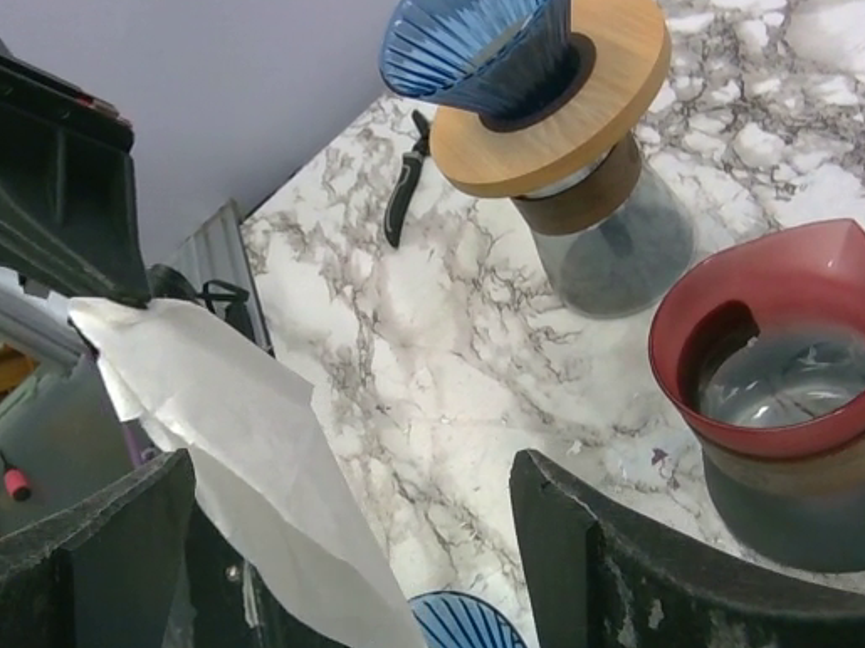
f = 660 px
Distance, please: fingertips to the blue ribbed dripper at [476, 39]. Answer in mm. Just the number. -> 255
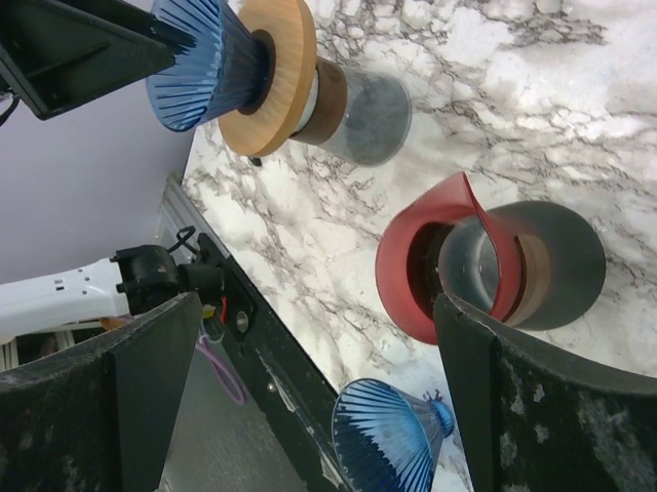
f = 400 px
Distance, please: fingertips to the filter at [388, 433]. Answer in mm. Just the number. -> 240
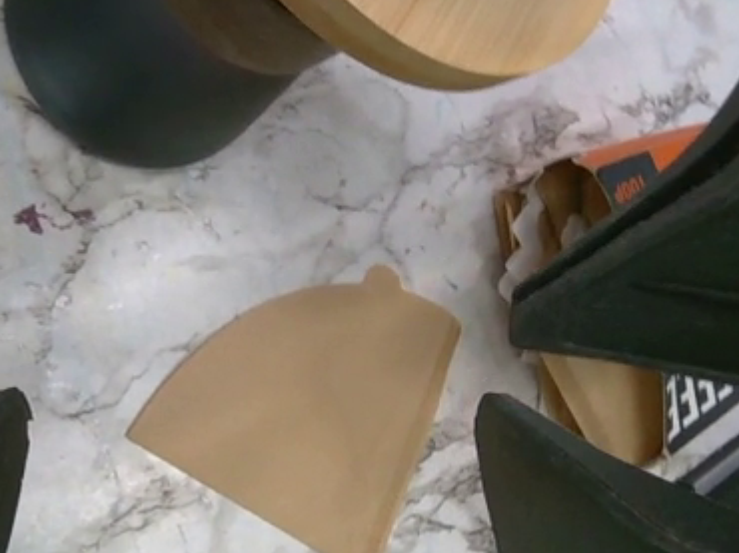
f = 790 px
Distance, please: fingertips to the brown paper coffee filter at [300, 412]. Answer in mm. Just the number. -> 145
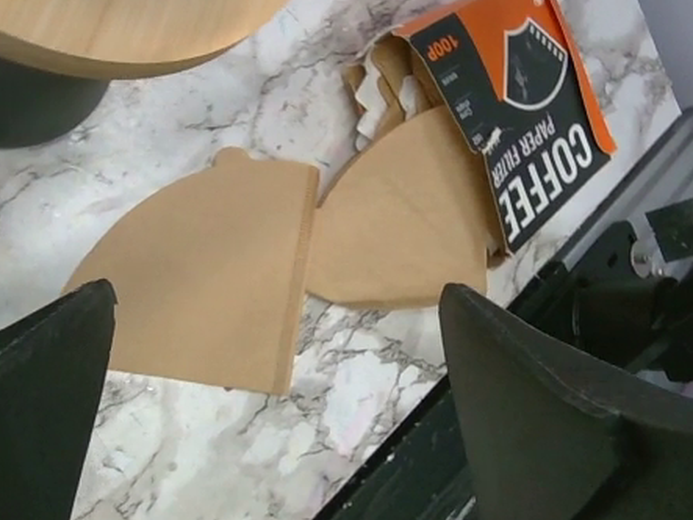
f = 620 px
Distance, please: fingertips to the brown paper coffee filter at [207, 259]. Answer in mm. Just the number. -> 145
